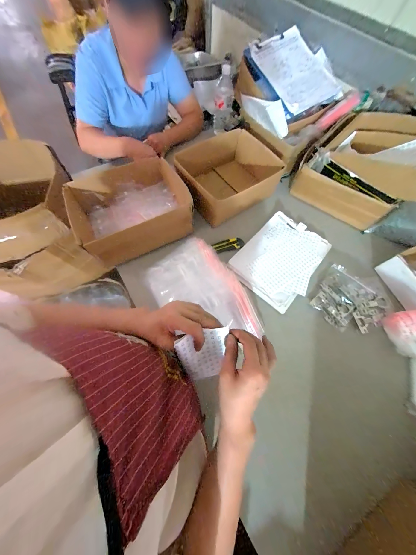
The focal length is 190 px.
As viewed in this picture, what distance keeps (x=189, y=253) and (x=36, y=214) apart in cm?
55.0

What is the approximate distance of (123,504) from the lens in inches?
6.41

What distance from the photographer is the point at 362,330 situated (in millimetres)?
547

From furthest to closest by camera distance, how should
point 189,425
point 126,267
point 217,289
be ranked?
1. point 126,267
2. point 217,289
3. point 189,425

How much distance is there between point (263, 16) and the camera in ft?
2.77

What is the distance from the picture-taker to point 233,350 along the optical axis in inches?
12.35

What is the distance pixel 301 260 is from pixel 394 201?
309 mm

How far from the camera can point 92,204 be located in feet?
2.17

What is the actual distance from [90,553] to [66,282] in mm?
1068

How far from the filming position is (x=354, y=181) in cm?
61.1

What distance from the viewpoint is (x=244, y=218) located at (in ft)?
2.36

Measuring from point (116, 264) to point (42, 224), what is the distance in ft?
1.17

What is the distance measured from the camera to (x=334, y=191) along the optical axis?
2.172ft

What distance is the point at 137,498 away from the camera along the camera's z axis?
172 millimetres

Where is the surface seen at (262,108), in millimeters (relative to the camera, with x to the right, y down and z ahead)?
(192, -599, 674)

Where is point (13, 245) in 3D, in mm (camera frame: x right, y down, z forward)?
(-699, -116, 684)

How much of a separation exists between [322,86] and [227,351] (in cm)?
94.6

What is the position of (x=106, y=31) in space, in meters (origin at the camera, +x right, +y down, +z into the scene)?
(-0.344, -0.831, 0.642)

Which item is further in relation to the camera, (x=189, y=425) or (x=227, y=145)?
(x=227, y=145)

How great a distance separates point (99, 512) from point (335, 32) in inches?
49.82

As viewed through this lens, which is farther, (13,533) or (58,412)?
(58,412)

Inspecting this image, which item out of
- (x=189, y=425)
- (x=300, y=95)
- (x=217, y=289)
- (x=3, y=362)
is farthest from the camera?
(x=300, y=95)

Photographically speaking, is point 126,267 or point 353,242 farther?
point 353,242
